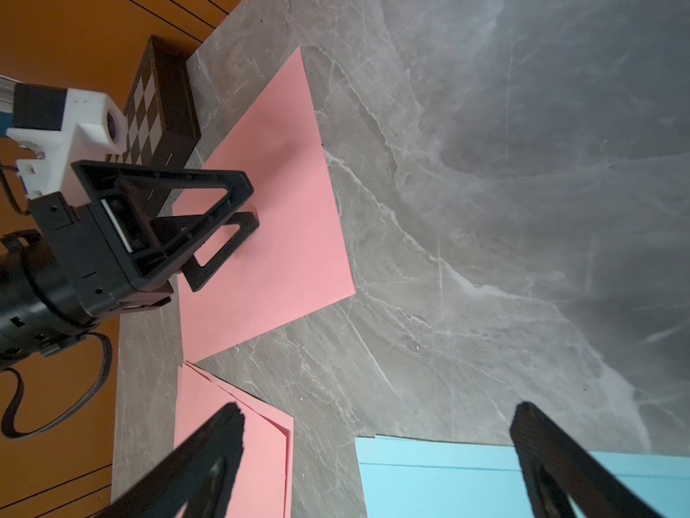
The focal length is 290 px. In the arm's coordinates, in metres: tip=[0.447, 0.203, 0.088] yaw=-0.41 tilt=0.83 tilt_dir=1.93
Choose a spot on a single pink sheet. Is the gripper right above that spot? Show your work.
Single pink sheet: pixel (282, 241)
Where the gripper would land: (464, 367)
Gap right in the image ≈ -0.162 m
Gap up in the image ≈ 0.075 m
Image right, in the arm's axes = (cos(yaw), sin(yaw)) = (cos(-0.41), sin(-0.41)) = (0.917, -0.399)
Image up, in the arm's axes = (-sin(yaw), cos(yaw)) = (0.399, 0.917)
Move = gap right × image right + gap up × image up = -0.162 × (0.917, -0.399) + 0.075 × (0.399, 0.917) = (-0.119, 0.133) m
Target = tip + move = (0.447, 0.203) + (-0.119, 0.133) = (0.328, 0.336) m
Distance to move = √((-0.119)² + 0.133²) = 0.178 m
Lined up (within 0.02 m)? 0.178 ≥ 0.02, so no
